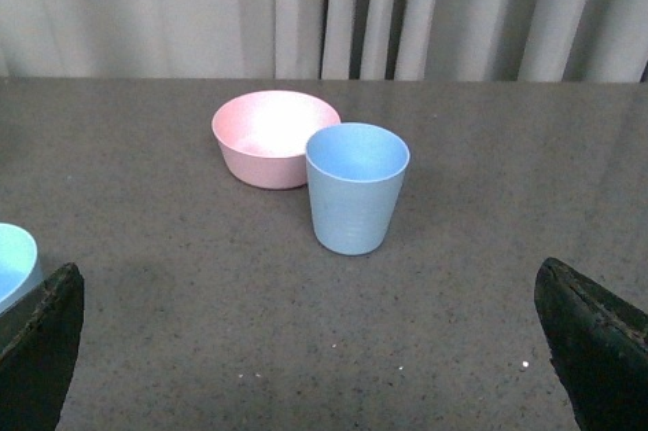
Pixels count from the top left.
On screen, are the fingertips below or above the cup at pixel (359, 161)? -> Below
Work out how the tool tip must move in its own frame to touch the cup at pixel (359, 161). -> Right by 68 mm, down by 157 mm, forward by 303 mm
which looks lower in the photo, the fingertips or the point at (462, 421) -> The point at (462, 421)
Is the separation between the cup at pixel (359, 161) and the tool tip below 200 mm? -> No
